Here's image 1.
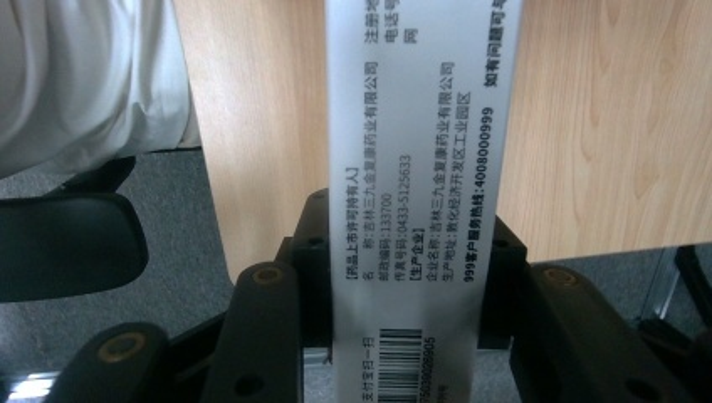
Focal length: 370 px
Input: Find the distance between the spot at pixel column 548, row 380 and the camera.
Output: 0.063 metres from the camera.
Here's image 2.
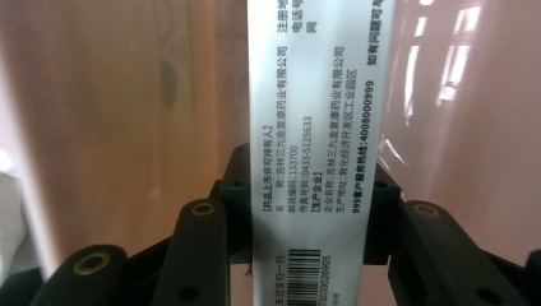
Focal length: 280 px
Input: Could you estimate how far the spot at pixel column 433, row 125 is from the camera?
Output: 0.175 metres, roughly.
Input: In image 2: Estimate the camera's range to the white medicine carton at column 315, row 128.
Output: I'd say 0.065 metres.
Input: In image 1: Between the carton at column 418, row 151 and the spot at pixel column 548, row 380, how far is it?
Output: Just about 0.045 metres.
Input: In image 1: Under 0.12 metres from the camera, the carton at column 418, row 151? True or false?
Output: True
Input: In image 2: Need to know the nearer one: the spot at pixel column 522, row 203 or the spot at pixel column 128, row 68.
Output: The spot at pixel column 128, row 68.
